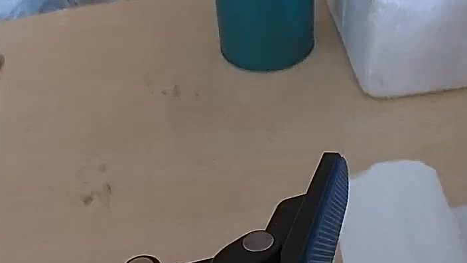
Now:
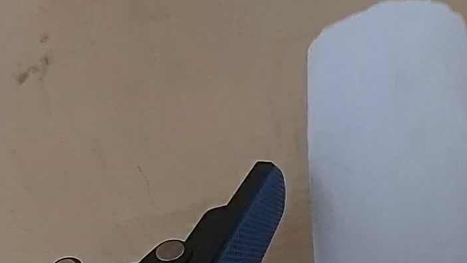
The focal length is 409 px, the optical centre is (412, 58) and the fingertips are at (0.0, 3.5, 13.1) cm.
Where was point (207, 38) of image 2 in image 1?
[248, 181]
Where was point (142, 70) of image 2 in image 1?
[200, 204]
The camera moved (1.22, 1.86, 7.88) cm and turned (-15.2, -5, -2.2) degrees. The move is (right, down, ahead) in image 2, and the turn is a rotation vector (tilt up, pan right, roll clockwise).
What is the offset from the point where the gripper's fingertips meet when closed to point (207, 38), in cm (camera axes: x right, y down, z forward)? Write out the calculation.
Match in image 1: (248, 181)
Lens distortion: large, but it mostly cancels out here
With the camera's turn undone = (248, 181) rotated by (15.2, 5, 2.2) degrees = (292, 62)
Disparity in x = 292 − 207 = 85 px
Pixels from centre = 292 − 412 = -120 px
Depth = (focal length × move right − pixels from centre × move ahead) ÷ disparity = (409 × 1.22 − (-120) × 7.88) ÷ 85 = (498.98 − (-945.6)) ÷ 85 = 1444.58 ÷ 85 = 17.0 cm
Right of the camera ≈ -9.4 cm
Down from the camera ≈ -0.9 cm
From the fingertips = (right, down, depth) − fingertips = (-9.4, -0.9, 17.0) − (0.0, 3.5, 13.1) = (-9.4, -4.4, 3.9) cm
Would closing now pinch that exact spot? no
